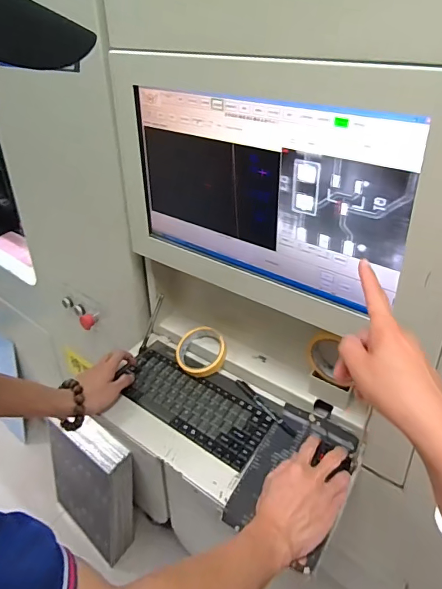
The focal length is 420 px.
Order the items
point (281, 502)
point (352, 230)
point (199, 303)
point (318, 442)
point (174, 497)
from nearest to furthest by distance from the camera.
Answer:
point (352, 230)
point (281, 502)
point (318, 442)
point (199, 303)
point (174, 497)

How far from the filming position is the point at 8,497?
5.028 ft

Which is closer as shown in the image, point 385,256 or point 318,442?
point 385,256

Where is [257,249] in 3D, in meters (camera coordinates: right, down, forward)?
(0.053, -0.068, 0.604)

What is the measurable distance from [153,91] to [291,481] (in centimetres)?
54.6

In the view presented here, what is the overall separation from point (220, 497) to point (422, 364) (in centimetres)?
38.6

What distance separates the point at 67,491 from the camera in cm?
131.8

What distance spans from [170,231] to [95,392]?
0.280 metres

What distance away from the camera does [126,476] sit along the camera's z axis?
4.035ft

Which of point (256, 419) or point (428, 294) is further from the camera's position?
point (256, 419)

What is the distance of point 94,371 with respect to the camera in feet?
2.426

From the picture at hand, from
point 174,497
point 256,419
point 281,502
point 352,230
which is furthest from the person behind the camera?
point 174,497

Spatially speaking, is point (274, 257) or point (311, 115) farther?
point (274, 257)

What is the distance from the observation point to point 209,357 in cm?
82.6

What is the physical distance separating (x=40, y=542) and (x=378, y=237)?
409mm

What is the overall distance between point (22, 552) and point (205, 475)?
0.377 m

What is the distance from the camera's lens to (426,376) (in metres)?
0.336

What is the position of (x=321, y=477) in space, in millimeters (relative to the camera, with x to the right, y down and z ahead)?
(127, 225, 582)

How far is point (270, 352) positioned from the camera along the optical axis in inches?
31.00

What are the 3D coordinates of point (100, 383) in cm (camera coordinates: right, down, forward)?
(-19.4, 13.8, 72.1)

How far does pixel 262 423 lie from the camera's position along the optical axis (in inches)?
28.18

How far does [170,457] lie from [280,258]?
33.2 cm

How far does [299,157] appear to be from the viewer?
484mm
